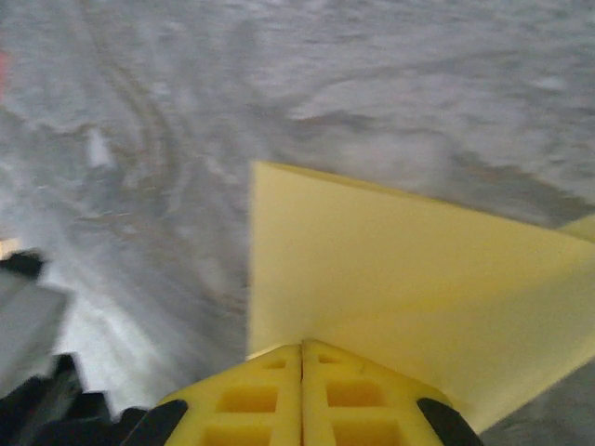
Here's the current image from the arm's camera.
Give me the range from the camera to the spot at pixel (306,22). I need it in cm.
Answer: 8.0
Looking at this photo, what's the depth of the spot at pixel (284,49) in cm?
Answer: 8.5
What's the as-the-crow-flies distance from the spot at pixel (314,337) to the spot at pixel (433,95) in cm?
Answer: 6.1
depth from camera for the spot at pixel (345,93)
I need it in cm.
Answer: 7.8
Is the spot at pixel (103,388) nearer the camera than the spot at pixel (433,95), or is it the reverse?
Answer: spot at pixel (433,95)
